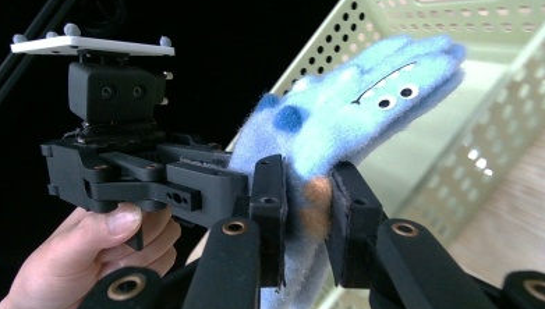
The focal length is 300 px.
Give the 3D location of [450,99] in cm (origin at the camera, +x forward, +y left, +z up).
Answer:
(26.6, -15.7, 4.8)

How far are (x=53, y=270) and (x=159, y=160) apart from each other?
82 mm

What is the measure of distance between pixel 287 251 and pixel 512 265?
168 mm

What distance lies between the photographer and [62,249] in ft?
0.529

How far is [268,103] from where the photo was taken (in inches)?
5.36

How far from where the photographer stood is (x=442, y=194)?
17.8 cm

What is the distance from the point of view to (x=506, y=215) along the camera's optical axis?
0.196 metres

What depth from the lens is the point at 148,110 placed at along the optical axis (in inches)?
7.90

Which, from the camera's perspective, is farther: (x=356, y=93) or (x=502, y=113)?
(x=502, y=113)

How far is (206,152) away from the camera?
0.170 m

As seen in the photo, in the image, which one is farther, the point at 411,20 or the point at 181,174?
the point at 411,20

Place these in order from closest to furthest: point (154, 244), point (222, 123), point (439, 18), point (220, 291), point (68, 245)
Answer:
1. point (220, 291)
2. point (68, 245)
3. point (154, 244)
4. point (439, 18)
5. point (222, 123)

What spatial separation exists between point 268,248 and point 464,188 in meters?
0.168

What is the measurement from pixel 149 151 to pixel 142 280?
14.3cm

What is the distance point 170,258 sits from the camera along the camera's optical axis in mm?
208

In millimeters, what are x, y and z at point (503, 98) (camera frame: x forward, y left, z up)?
(168, -129, 31)

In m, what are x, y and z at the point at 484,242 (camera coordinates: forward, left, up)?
(0.196, -0.138, -0.058)

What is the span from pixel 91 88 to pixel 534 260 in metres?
0.272

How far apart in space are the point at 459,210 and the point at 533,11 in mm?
156

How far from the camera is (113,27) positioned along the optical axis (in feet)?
2.575

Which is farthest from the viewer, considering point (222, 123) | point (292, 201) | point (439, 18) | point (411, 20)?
point (222, 123)

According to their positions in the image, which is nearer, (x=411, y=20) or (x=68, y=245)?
(x=68, y=245)

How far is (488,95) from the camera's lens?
15.9 centimetres
